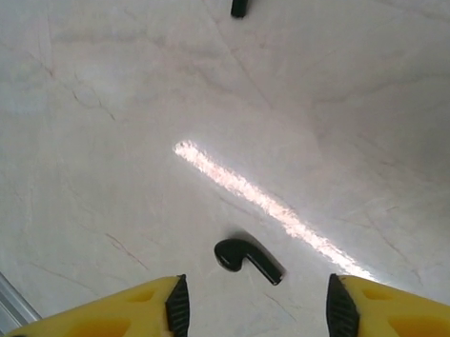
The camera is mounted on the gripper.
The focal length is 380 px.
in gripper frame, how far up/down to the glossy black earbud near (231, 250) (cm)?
4.1 down
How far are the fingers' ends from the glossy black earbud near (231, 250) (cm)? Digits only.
7.8
